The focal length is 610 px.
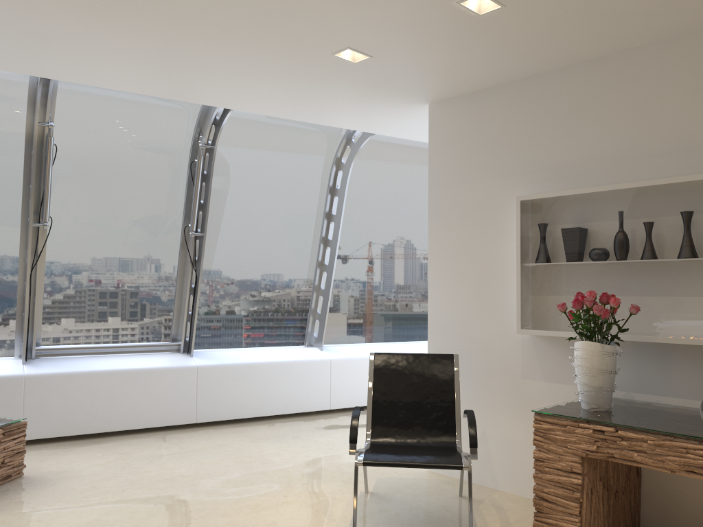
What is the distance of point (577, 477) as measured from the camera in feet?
10.2

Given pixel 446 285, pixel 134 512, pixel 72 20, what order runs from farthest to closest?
pixel 446 285, pixel 134 512, pixel 72 20

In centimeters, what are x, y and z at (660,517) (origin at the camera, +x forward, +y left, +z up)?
(352, -178, -147)

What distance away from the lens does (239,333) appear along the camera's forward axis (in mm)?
6890

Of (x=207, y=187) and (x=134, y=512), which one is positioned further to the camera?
(x=207, y=187)

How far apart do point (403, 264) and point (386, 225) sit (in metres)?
0.60

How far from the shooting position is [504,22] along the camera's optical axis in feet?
11.2

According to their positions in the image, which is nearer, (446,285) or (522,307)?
(522,307)

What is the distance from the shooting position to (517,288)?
13.3 feet

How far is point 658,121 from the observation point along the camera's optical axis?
362 centimetres

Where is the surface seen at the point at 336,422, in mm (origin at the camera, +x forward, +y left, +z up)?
(6492, 157, -1695)

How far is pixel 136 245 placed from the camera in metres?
6.09

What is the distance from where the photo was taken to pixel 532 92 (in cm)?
423

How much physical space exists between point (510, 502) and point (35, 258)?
15.0ft

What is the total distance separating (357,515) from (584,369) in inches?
64.7

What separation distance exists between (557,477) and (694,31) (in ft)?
8.61

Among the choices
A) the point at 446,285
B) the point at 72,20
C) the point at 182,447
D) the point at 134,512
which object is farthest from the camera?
the point at 182,447

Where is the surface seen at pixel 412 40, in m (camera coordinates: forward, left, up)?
(3.68, -0.37, 1.35)

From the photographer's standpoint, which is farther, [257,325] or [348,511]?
[257,325]

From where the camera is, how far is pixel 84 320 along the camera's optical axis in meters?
6.02

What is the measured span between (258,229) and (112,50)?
9.93ft

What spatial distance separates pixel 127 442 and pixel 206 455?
920 millimetres

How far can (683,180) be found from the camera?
3346mm
